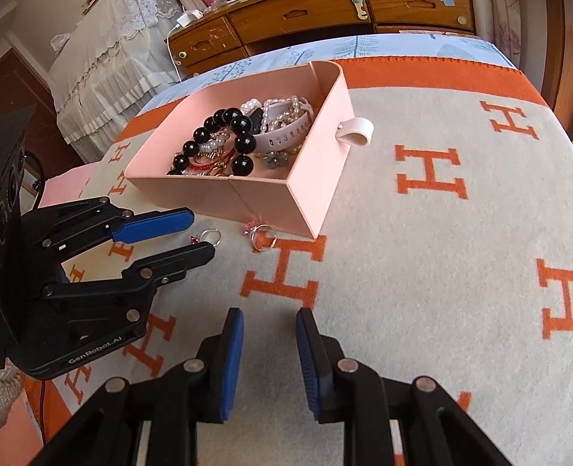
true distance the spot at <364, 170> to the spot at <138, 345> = 20cm.
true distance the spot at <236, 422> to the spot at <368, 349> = 8cm.
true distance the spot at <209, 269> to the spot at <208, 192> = 5cm.
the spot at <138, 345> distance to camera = 15cm.
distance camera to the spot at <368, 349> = 11cm.
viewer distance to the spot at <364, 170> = 16cm.
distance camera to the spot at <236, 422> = 11cm.
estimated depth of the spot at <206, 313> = 15cm.
